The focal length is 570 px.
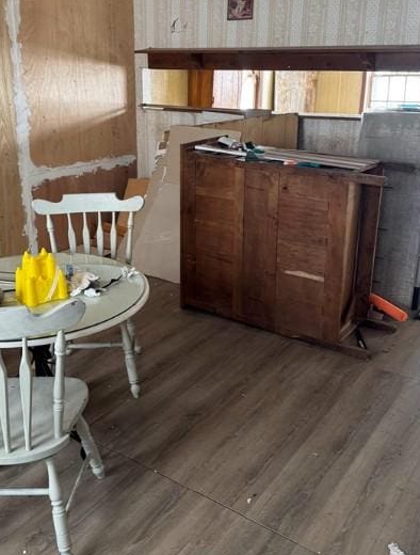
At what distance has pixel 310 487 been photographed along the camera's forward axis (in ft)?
7.27

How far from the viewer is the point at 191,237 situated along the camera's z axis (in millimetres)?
3470

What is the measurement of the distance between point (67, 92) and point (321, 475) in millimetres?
3311

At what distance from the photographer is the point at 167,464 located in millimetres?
2312

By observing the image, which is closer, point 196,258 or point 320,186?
point 320,186

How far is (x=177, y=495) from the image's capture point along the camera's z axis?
2163mm

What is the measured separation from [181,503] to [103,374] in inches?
37.8

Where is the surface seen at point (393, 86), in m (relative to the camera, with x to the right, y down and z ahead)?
(2.70, -2.80, 8.36)

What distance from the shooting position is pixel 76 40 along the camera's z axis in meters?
4.20

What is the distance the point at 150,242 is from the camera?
407cm

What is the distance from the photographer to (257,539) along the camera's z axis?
78.2 inches

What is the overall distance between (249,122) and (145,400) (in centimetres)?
208

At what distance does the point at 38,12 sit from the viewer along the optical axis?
388 centimetres

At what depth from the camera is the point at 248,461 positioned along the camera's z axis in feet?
7.68

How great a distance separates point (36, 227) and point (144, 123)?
138cm

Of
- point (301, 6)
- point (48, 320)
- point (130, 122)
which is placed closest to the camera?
point (48, 320)

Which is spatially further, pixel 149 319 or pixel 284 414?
pixel 149 319

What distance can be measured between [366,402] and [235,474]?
2.61 ft

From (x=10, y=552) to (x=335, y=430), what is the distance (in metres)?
1.36

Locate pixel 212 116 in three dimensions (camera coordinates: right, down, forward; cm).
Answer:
(2, -127, 445)

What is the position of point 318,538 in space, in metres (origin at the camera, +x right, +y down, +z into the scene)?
(0.36, 0.87, 2.00)

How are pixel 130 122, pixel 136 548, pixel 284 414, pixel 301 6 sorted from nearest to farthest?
pixel 136 548, pixel 284 414, pixel 301 6, pixel 130 122

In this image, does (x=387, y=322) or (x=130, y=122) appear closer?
(x=387, y=322)
